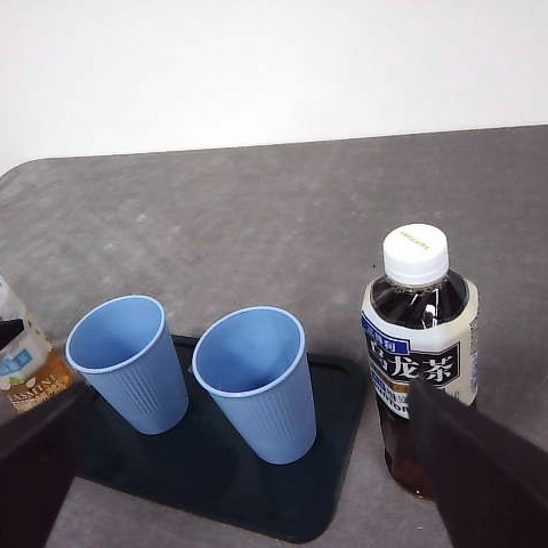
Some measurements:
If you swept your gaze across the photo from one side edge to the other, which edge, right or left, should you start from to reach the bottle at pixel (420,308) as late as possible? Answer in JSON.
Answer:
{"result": "left"}
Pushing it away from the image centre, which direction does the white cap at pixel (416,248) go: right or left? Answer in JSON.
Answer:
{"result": "right"}
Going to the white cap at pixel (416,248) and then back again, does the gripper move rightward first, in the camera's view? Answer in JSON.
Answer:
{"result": "yes"}
